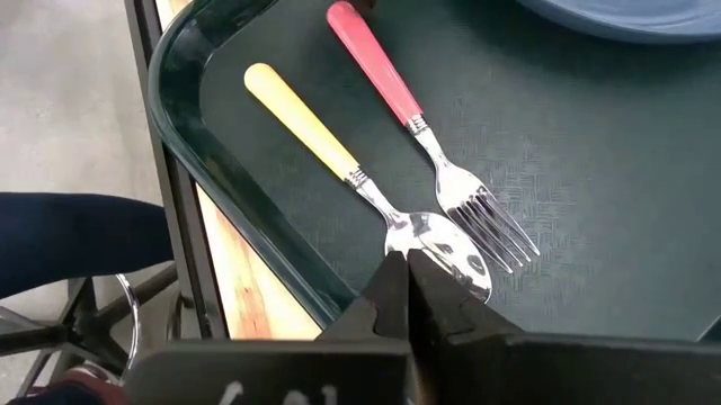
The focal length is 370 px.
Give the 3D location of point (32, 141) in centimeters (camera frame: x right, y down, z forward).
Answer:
(-107.8, -20.7, 116.9)

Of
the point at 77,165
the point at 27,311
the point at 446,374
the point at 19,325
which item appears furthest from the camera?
the point at 77,165

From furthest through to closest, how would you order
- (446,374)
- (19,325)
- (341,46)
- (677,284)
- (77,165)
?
1. (77,165)
2. (19,325)
3. (341,46)
4. (677,284)
5. (446,374)

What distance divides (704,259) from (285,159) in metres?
0.233

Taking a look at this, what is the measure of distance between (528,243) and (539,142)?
0.195 ft

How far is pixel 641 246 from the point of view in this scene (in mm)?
192

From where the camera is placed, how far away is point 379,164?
21.2 centimetres

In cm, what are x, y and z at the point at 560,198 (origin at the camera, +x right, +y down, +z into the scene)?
(10.8, -0.3, 20.1)

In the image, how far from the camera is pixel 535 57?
0.723ft

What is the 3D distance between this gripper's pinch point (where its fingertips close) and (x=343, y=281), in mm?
95

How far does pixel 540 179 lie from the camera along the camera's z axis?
0.670ft

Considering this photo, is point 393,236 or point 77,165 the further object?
point 77,165

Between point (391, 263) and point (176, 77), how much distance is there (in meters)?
0.204

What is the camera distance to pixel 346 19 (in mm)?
228

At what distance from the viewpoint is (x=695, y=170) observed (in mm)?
199

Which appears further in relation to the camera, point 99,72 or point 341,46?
point 99,72

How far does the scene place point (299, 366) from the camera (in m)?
0.034

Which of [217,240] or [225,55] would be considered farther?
[225,55]

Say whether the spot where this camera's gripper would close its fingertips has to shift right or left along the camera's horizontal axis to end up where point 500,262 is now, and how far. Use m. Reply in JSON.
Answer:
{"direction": "right", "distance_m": 0.063}

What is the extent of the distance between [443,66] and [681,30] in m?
0.125

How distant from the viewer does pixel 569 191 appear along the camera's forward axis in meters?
0.202

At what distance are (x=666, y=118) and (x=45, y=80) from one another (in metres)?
1.653

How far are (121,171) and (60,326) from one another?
1.551 feet

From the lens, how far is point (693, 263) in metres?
0.189

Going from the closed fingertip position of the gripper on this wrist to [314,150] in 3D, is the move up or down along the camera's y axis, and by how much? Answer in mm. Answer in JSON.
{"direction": "up", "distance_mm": 50}

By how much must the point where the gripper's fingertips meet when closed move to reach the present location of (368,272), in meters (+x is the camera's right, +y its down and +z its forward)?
(-0.008, 0.019, 0.090)

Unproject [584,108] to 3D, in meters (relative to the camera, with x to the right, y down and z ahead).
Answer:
(0.128, -0.056, 0.211)
